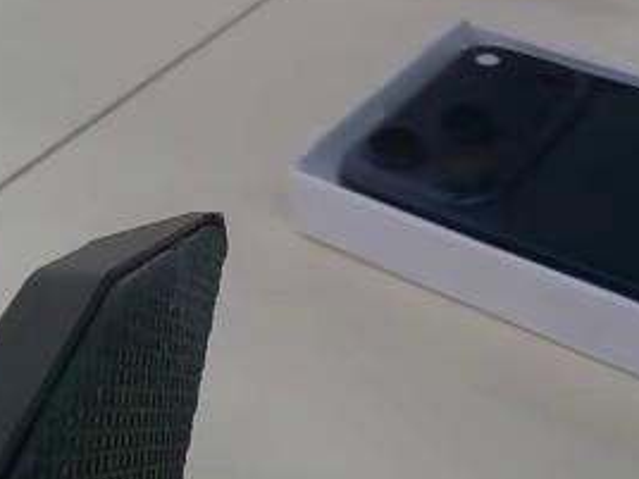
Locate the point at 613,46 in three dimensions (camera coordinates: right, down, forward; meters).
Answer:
(0.099, -0.065, 0.302)

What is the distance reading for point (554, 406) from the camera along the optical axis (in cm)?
19.8

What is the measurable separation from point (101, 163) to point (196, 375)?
7.60 inches

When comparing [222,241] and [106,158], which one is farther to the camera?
[106,158]

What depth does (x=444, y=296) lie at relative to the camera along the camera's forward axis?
22.6 centimetres

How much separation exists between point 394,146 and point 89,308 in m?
0.166

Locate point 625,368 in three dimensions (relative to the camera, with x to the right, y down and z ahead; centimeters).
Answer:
(6.7, 2.8, 20.0)

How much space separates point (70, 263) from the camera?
0.279ft

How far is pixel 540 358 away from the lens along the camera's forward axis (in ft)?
0.683

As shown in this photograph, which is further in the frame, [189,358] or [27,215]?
[27,215]

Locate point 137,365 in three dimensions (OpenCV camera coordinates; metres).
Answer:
(-0.015, 0.010, 0.082)

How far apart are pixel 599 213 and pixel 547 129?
0.115 ft

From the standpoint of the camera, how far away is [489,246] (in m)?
0.208

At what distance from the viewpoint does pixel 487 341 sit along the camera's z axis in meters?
0.215

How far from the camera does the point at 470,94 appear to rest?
252 millimetres

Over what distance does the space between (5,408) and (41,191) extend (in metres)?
0.215

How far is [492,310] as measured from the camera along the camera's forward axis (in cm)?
21.8

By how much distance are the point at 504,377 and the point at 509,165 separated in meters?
0.053

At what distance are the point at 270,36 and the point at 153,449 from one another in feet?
0.848

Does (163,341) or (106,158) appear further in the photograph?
(106,158)

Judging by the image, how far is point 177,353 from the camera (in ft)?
0.305
